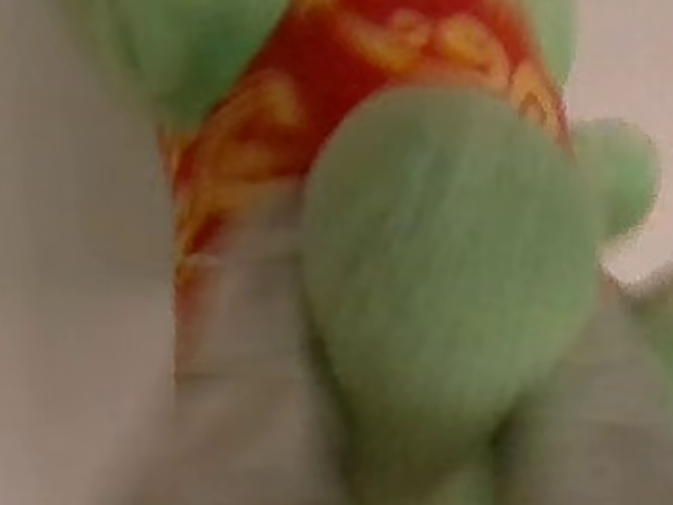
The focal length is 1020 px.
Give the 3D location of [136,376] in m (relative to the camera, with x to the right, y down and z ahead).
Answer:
(-0.050, 0.030, 0.250)

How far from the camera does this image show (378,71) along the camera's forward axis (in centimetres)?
13.4

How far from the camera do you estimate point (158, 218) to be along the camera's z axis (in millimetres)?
265

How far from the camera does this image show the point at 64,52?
0.274 meters

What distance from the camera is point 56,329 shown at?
25.0 cm

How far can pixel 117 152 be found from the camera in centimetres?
26.9

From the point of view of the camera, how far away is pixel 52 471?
24.0cm

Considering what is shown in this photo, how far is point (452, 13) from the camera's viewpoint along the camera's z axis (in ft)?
0.469

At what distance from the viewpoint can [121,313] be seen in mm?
255

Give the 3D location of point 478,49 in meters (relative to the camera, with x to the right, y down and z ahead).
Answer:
(0.019, -0.028, 0.141)

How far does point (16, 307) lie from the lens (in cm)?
25.0

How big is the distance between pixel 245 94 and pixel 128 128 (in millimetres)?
135

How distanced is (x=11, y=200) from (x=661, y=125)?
186mm

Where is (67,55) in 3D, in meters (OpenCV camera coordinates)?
(-0.073, -0.053, 0.274)
